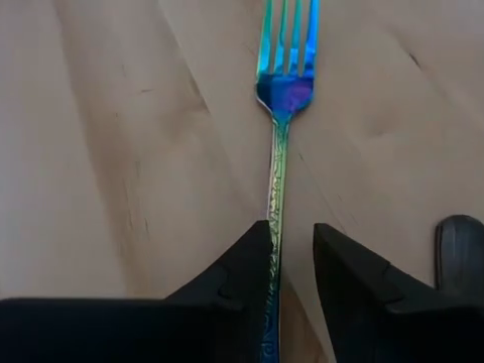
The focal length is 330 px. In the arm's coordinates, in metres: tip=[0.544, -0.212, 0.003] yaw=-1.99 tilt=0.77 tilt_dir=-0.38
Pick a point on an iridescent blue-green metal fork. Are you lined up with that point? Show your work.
Iridescent blue-green metal fork: pixel (282, 151)
Where the gripper would land if lowered vertically: (296, 241)
Gap right in the picture ≈ -0.004 m
Gap up in the picture ≈ 0.029 m
Picture right, in the arm's axes = (cos(yaw), sin(yaw)) = (cos(-1.99), sin(-1.99)) = (-0.407, -0.913)
Picture up, in the arm's axes = (-sin(yaw), cos(yaw)) = (0.913, -0.407)
Move = gap right × picture right + gap up × picture up = -0.004 × (-0.407, -0.913) + 0.029 × (0.913, -0.407) = (0.028, -0.008) m
Target = tip + move = (0.544, -0.212) + (0.028, -0.008) = (0.572, -0.220) m
Distance to move = √(0.028² + (-0.008)²) = 0.029 m
Lined up (within 0.02 m)? 0.029 ≥ 0.02, so no
